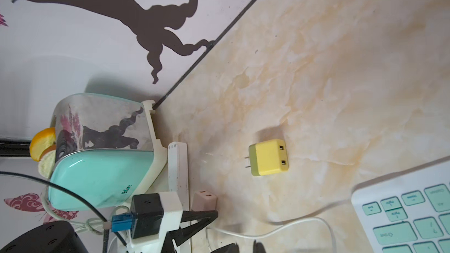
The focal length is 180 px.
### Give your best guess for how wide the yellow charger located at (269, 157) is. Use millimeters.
53 mm.

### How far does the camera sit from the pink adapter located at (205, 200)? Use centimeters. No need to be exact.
33 cm.

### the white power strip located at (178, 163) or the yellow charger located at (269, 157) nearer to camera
The yellow charger.

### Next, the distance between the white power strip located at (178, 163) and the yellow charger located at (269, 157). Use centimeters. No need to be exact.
22 cm.

